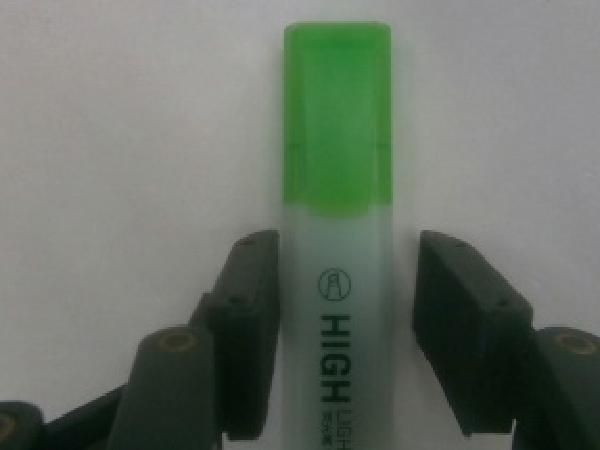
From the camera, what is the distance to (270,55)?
111 millimetres

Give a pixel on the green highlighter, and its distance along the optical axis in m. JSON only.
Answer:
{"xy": [337, 243], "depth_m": 0.096}

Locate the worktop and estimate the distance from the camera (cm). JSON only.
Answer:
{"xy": [21, 141], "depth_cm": 11.3}

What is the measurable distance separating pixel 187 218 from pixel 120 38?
0.154 ft

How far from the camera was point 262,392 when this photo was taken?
0.071 metres

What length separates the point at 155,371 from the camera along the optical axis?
6.0cm

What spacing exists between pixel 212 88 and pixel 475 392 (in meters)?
0.087

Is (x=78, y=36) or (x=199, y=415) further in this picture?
(x=78, y=36)

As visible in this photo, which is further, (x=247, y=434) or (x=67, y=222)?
(x=67, y=222)

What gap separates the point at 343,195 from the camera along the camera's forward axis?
0.315 ft

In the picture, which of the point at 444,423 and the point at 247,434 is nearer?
the point at 247,434

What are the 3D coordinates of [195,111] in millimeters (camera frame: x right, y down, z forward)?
(-25, -27, 112)

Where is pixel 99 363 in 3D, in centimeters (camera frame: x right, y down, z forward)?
(-5.0, 3.4, 11.2)

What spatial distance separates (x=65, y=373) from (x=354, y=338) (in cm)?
7.3

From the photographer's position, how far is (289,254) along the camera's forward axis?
0.100m

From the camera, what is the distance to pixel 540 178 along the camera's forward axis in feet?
0.357

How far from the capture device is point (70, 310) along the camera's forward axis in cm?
11.3

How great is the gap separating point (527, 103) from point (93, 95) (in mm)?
106

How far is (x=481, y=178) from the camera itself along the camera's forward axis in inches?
4.30
